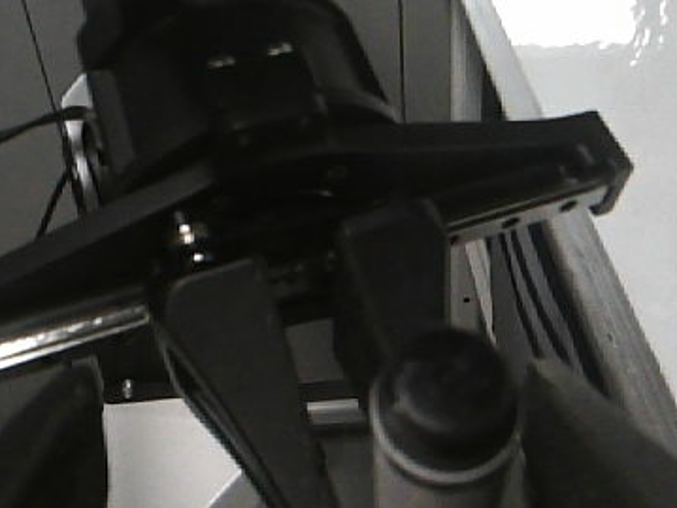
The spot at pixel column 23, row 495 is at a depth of 8.6 centimeters.
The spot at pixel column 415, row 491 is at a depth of 9.1 centimeters.
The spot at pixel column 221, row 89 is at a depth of 18.7 centimeters.
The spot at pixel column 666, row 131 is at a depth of 40.2 centimeters.
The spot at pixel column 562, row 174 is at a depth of 21.4 centimeters.
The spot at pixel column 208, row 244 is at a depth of 17.8 centimeters.
